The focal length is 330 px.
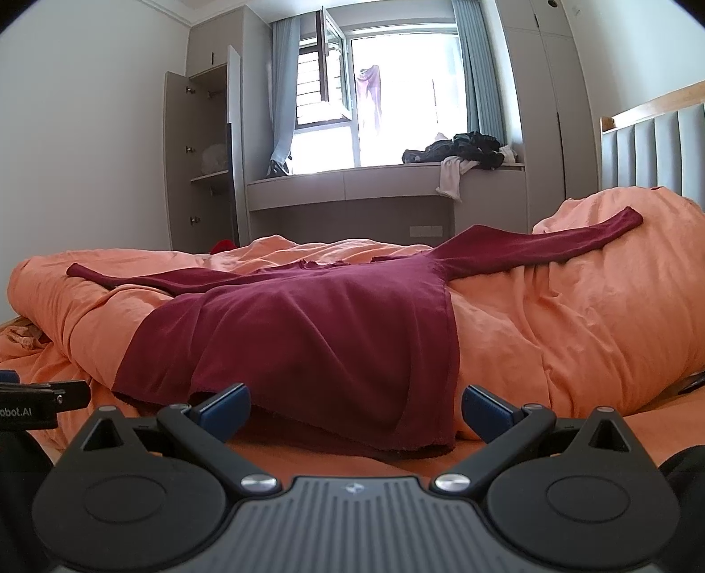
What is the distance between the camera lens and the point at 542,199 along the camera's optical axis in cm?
177.8

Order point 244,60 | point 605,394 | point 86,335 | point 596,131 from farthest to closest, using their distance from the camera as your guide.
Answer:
point 244,60
point 596,131
point 86,335
point 605,394

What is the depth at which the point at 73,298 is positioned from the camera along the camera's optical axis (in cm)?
46.1

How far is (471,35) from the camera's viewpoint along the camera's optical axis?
1.98m

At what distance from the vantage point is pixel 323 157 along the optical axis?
8.974 ft

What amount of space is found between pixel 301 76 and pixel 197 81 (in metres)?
0.92

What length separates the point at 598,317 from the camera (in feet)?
1.03

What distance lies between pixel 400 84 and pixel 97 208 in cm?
253.7

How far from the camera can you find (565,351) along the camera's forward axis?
0.30m

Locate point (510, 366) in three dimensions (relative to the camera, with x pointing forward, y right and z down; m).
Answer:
(0.305, 0.162, 0.080)

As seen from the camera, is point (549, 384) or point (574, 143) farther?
point (574, 143)

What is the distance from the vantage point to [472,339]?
1.073 ft

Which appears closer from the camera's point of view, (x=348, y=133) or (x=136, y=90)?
(x=136, y=90)

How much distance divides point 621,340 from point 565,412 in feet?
0.38

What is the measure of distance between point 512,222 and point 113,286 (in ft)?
6.61

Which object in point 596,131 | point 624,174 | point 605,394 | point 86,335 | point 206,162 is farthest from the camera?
point 206,162

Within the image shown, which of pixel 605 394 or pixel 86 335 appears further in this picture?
pixel 86 335

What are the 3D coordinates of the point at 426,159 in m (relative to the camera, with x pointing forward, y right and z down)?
(2.011, 0.478, -0.828)

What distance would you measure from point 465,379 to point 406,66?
2981 mm

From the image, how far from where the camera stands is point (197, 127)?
2.33 meters

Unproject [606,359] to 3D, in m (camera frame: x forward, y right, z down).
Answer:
(0.268, 0.269, 0.072)

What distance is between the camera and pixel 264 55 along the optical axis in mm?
2289

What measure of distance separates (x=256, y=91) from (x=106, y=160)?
1.30 m
